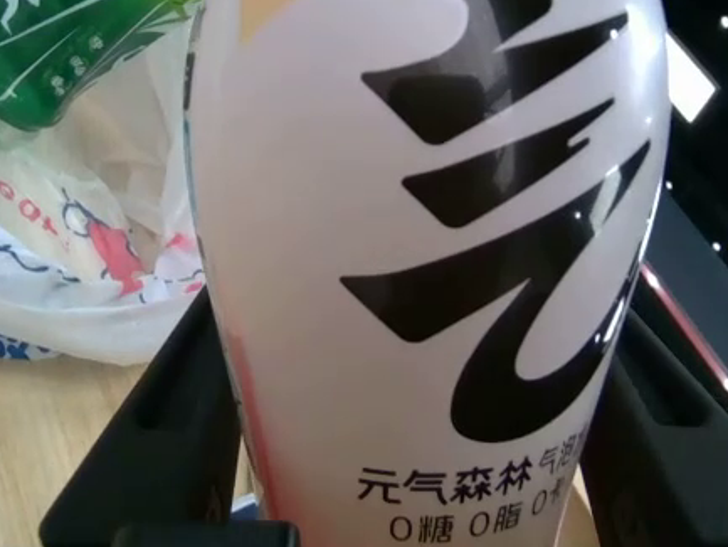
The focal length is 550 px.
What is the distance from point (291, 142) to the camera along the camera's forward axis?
0.057m

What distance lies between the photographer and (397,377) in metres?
0.065

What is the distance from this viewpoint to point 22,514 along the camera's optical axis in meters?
0.174

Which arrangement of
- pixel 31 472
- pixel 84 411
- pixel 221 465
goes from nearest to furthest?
pixel 221 465
pixel 31 472
pixel 84 411

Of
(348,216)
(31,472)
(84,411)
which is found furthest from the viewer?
(84,411)

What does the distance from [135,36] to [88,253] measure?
11.7 cm

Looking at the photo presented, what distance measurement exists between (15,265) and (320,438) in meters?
0.147

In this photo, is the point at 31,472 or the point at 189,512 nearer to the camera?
the point at 189,512

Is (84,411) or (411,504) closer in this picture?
(411,504)

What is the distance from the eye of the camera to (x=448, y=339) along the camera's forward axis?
0.207 ft

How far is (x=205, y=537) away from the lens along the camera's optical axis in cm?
6.0

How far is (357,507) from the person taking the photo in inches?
2.94

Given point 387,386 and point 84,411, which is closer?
point 387,386

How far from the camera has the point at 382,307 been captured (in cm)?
6.1

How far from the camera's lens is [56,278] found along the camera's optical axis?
18.4cm

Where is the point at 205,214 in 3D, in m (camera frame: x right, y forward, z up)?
(-0.019, 0.066, 0.007)

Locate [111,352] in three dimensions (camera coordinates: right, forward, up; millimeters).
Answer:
(-102, 220, -32)

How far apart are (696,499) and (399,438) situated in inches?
1.48

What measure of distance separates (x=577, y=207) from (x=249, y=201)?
0.118ft

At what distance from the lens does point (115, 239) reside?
1.086 feet

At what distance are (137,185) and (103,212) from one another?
0.117 feet

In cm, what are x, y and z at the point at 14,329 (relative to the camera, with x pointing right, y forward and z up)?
(-11.8, 18.3, -1.9)

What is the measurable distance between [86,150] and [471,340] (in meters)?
0.362
